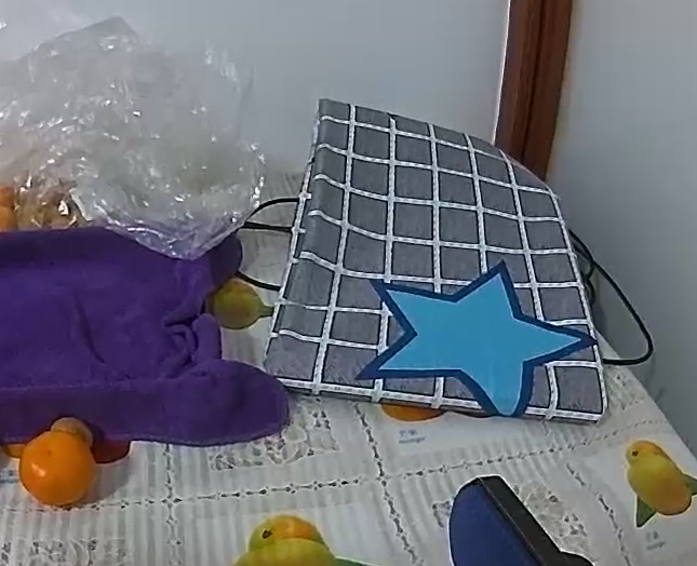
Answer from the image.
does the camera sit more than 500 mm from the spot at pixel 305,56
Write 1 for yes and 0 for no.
1
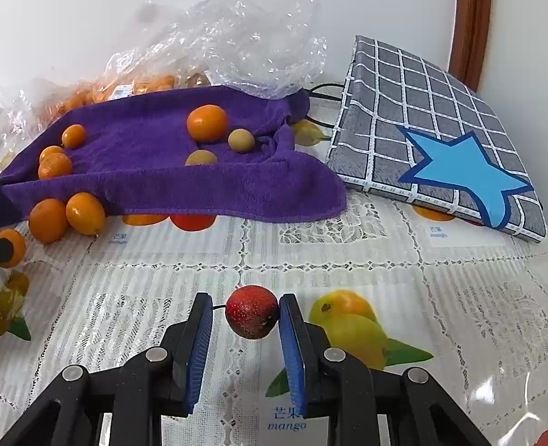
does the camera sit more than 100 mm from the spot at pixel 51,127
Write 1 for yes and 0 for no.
1
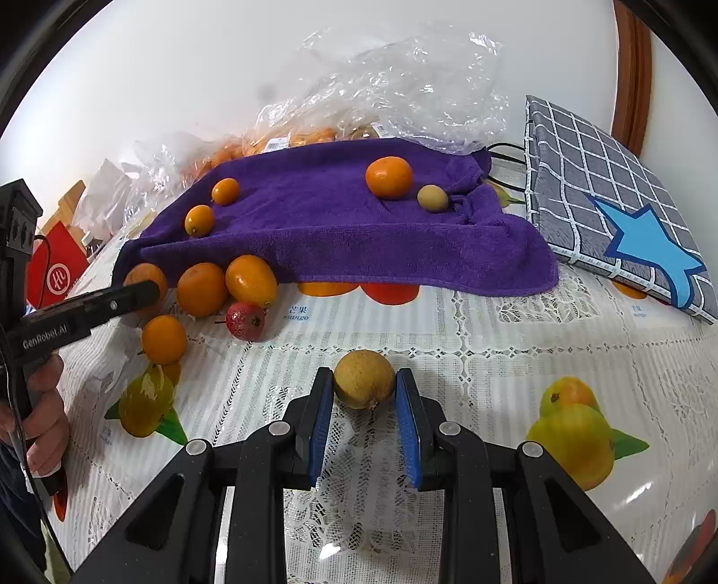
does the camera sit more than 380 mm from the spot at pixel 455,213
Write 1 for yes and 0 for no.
0
